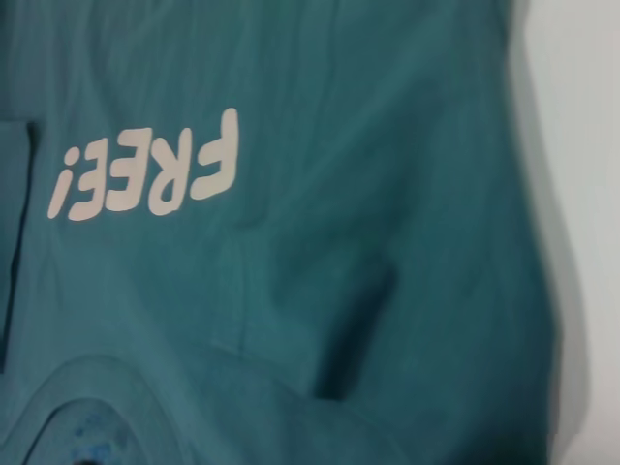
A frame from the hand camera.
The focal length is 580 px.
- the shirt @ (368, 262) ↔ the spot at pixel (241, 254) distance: 2.7 inches
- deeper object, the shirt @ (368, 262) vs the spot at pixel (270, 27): The spot at pixel (270, 27)
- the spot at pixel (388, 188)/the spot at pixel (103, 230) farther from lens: The spot at pixel (103, 230)
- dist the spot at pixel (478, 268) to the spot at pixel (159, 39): 10.5 inches
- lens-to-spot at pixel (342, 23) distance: 10.9 inches
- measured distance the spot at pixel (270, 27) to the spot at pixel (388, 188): 5.1 inches
